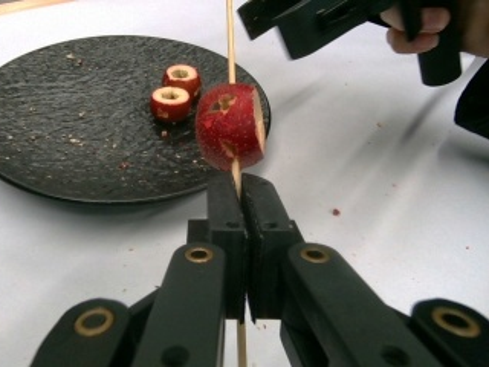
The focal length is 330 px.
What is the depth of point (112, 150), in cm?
21.7
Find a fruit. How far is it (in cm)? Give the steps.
Pixel: (231, 132)
Opposite edges: (222, 84), (235, 159)
Span in the image = √((235 - 222)² + (159 - 84)²) = 76 px
Real span ≈ 2.1 cm
Depth = focal length · real span / span in the image = 330 · 2.1 / 76 = 9.1 cm
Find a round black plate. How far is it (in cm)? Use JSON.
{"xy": [64, 133], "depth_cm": 22.3}
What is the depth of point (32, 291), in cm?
15.8
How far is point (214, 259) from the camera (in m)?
0.070
